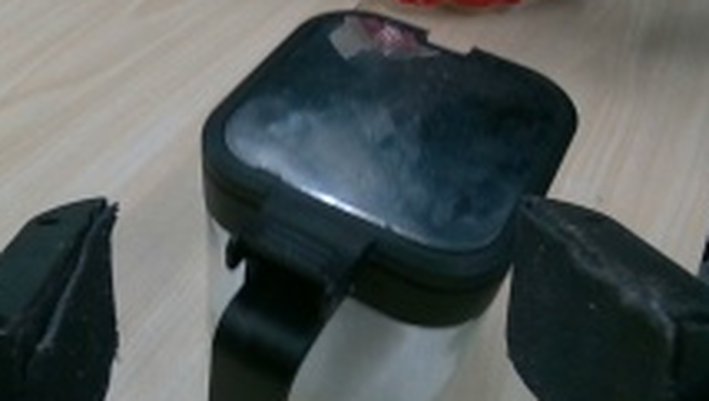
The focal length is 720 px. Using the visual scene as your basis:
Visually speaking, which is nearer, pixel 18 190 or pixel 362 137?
pixel 362 137

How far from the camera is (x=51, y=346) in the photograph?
7.3 centimetres

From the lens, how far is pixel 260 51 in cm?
31.9

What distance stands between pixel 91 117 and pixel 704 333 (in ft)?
0.828

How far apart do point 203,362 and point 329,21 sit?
0.354 feet

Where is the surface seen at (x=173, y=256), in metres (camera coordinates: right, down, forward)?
(-0.062, 0.019, 0.240)

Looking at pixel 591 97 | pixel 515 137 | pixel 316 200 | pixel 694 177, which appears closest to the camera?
pixel 316 200

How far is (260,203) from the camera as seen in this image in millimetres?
152

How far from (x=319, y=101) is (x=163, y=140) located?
0.124 meters

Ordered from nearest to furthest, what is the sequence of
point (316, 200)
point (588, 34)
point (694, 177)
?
point (316, 200) < point (694, 177) < point (588, 34)

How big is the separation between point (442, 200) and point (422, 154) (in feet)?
0.043

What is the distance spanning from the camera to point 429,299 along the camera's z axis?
5.90 inches

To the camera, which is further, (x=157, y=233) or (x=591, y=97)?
(x=591, y=97)

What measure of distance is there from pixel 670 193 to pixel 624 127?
0.123 feet

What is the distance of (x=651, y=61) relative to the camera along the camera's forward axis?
352 mm

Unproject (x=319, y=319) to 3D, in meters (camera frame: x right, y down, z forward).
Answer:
(-0.007, 0.024, 0.145)

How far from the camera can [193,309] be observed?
0.228 metres

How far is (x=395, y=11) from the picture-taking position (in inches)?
14.01

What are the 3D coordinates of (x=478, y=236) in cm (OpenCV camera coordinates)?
(2.5, 0.7, 15.3)

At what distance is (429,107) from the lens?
17.4 centimetres

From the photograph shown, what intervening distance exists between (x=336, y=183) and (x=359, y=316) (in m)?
0.032

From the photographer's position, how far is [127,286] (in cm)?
23.0

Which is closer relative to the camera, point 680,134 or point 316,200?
point 316,200
